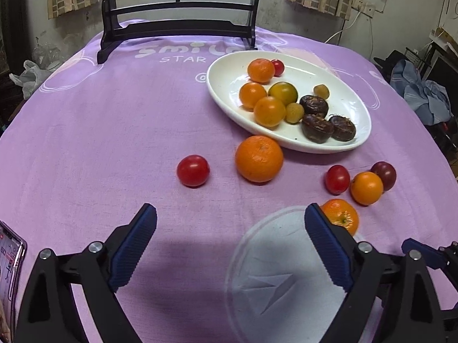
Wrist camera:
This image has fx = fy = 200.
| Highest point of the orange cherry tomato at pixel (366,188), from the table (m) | 0.032 |
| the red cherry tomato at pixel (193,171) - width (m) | 0.030 |
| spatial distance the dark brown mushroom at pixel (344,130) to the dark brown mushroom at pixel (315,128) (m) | 0.048 |
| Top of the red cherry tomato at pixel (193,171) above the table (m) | 0.024 |
